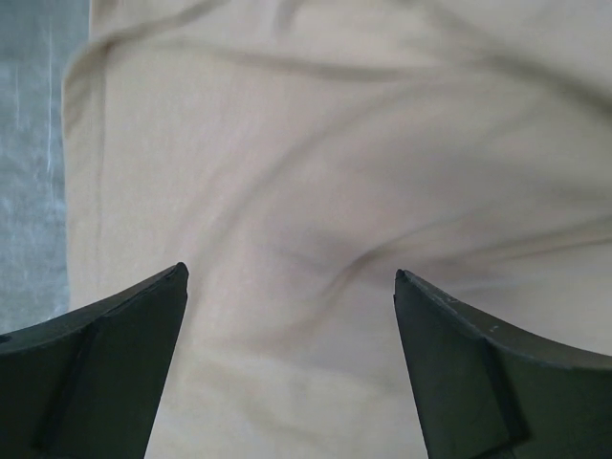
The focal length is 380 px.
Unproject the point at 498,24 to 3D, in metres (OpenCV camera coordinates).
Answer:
(0.094, -0.101, 0.179)

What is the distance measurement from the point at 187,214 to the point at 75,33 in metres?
0.122

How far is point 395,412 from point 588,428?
7.87 inches

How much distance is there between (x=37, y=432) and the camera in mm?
69

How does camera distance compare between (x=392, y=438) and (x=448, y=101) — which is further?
(x=392, y=438)

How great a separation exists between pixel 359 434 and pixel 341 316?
8.4cm

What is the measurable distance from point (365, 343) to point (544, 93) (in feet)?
0.538

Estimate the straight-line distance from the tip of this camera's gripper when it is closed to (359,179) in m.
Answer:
0.081

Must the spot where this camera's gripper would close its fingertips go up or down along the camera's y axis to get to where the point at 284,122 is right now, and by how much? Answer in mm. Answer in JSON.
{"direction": "up", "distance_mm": 78}

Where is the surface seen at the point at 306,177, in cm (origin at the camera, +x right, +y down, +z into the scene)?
(0.1, -3.1, 21.0)

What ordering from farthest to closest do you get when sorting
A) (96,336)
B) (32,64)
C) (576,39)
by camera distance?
1. (32,64)
2. (576,39)
3. (96,336)

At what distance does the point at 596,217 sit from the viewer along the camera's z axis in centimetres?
19.0

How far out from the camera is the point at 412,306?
124mm

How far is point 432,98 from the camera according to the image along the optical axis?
19.1cm

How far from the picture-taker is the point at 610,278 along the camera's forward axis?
195 mm

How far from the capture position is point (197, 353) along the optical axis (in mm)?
247

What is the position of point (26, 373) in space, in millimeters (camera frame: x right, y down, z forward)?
(-48, 25, 64)

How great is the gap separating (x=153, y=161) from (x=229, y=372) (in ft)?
0.469

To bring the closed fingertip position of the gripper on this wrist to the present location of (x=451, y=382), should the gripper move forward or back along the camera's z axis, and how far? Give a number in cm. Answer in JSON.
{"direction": "back", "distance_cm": 5.8}

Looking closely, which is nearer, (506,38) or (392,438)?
(506,38)

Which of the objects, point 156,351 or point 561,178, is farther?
point 561,178

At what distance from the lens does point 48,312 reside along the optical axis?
261mm

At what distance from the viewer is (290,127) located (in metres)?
0.206

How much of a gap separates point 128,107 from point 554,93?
9.00 inches

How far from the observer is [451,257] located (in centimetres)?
20.6

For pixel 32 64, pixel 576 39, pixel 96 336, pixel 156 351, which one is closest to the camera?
pixel 96 336

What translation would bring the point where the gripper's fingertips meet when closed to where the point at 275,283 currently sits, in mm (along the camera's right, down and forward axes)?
(-12, 14, 78)
